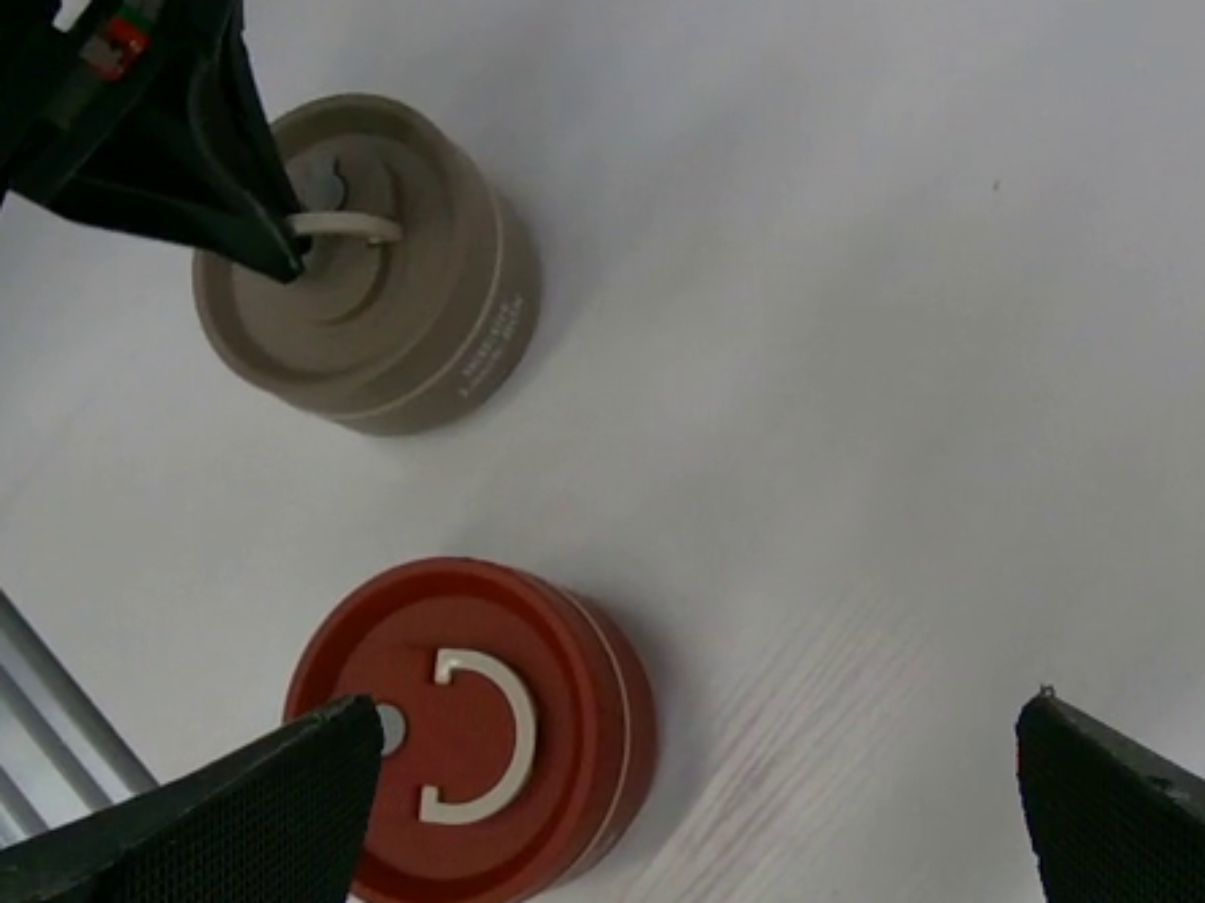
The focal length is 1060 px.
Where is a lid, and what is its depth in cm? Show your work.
Location: (487, 674)
Opposite edges: (405, 565), (528, 894)
Apparent span = √((528 − 405)² + (894 − 565)²) = 351 px
Actual span ≈ 11.3 cm
Distance from the camera = focal length × actual span ÷ apparent span = 1060 × 11.3 ÷ 351 = 34.1 cm
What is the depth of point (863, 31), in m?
0.40
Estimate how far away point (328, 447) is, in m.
0.44
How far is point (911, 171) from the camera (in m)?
0.39
